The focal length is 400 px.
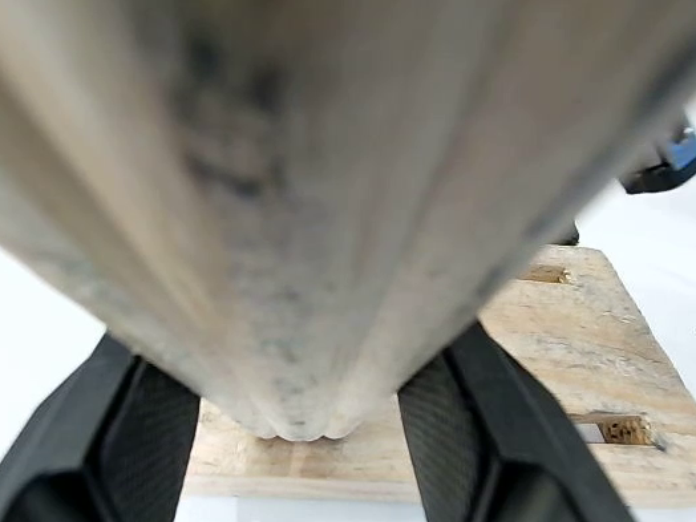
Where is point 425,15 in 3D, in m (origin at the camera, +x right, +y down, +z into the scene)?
(0.005, -0.017, 0.029)

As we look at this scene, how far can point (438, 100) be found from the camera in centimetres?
3.3

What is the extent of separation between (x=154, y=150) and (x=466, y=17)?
26mm

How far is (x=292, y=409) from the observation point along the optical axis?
0.251 ft

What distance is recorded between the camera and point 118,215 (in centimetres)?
3.9

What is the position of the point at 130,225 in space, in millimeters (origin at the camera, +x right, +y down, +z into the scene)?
(-22, -4, 40)

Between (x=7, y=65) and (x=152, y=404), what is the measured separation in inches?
2.06

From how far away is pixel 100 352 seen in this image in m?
0.063

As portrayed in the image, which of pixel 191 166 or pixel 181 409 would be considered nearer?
pixel 191 166

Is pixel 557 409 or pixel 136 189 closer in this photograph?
pixel 136 189

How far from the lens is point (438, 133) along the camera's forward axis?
0.114 ft

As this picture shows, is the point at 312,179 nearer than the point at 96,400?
Yes

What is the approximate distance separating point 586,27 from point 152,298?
1.98 inches

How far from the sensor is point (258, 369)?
2.45 inches

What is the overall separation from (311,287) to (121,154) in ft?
0.079

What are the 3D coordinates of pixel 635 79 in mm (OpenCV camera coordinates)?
(21, -14, 32)

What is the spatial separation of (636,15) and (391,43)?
16mm

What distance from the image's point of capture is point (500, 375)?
6.3cm

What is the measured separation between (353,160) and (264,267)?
0.054ft

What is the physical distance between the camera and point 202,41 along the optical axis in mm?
28

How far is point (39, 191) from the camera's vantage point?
35mm
